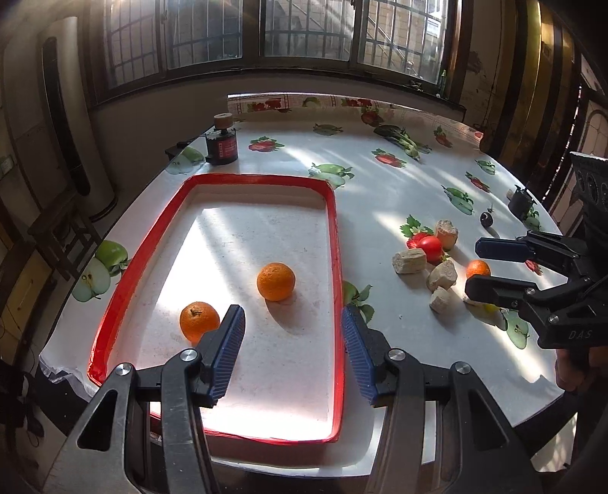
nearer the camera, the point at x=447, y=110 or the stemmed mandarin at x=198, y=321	The stemmed mandarin at x=198, y=321
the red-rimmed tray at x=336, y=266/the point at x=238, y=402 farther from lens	The red-rimmed tray at x=336, y=266
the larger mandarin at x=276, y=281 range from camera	20.0 centimetres
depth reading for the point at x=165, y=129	132.5 centimetres
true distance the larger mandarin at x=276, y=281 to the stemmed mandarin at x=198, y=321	7.4 centimetres
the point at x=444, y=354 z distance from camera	17.7 centimetres
